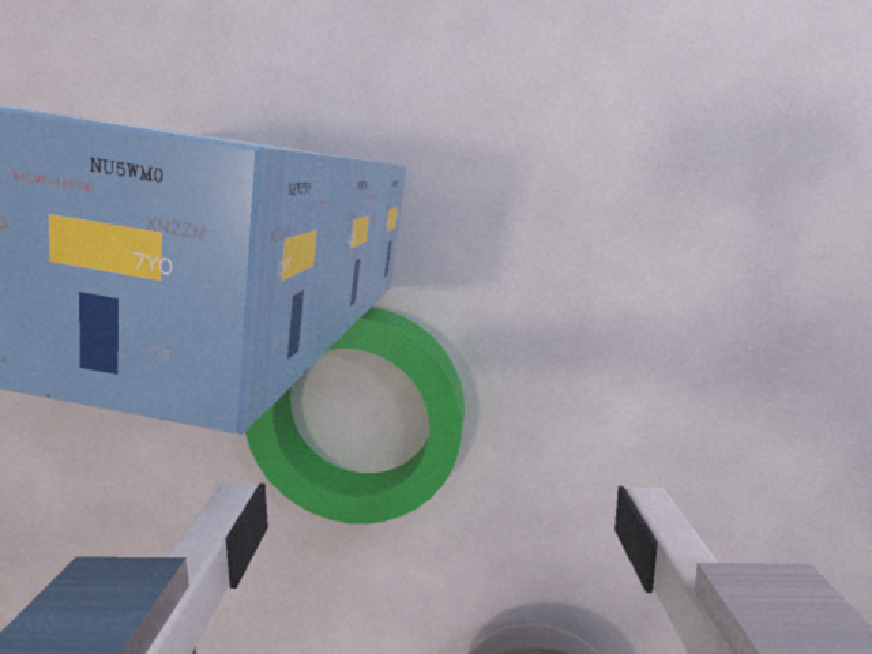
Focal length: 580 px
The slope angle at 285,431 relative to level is 90°.
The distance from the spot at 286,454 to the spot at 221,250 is 20 cm.
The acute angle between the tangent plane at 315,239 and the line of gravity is 0°.
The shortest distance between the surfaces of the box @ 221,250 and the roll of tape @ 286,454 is 1 cm.
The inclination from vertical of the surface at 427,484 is 90°.
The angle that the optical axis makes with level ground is 75°.
